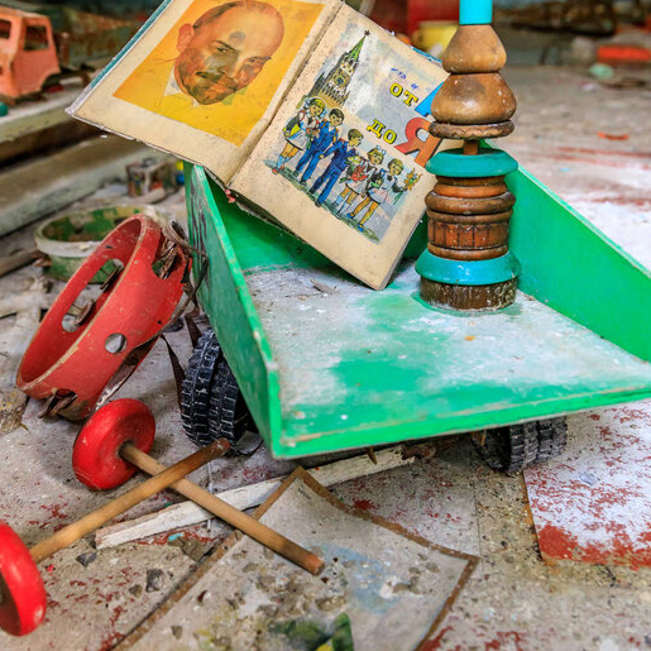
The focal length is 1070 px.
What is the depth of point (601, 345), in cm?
66.5
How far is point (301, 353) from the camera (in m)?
0.665
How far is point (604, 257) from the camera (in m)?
0.670
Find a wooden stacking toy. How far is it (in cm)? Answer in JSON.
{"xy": [473, 167], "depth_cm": 68.8}
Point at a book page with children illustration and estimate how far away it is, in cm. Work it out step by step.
Location: (349, 148)
Edges: (331, 259), (369, 22)
Size in the image = √((369 − 331)² + (259 − 22)²) = 240 px
Real size ≈ 17.1 cm
Depth = focal length × real size / size in the image = 1070 × 17.1 / 240 = 76.2 cm
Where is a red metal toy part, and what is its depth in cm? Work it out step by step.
Location: (105, 321)
Edges: (47, 397), (163, 235)
Size in the image = √((163 − 47)² + (397 − 235)²) = 199 px
Real size ≈ 14.2 cm
Depth = focal length × real size / size in the image = 1070 × 14.2 / 199 = 76.4 cm
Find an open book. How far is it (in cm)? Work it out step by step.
Location: (283, 111)
Edges: (139, 30), (427, 190)
Size in the image = √((427 − 139)² + (190 − 30)²) = 329 px
Real size ≈ 23.5 cm
Depth = focal length × real size / size in the image = 1070 × 23.5 / 329 = 76.4 cm
